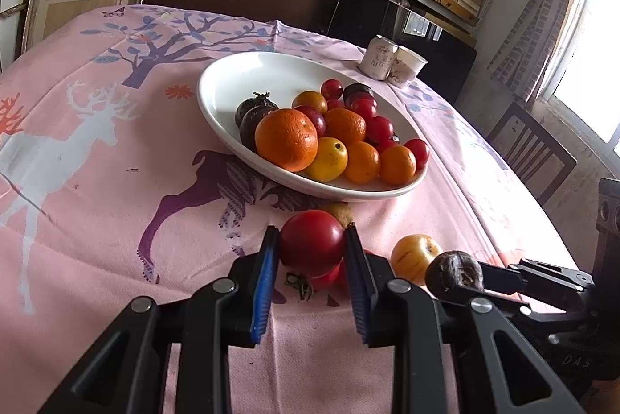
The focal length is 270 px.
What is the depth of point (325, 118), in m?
0.262
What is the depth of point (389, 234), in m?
0.223
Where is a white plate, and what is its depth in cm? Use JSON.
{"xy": [234, 77], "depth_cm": 29.5}
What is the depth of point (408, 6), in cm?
132.9
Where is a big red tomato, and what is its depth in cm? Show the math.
Pixel: (310, 244)
Edges: (311, 210), (311, 277)
Span in the image = 277 - 210 = 67 px
Actual span ≈ 2.9 cm
Depth = focal length * actual span / span in the image = 270 * 2.9 / 67 = 11.7 cm
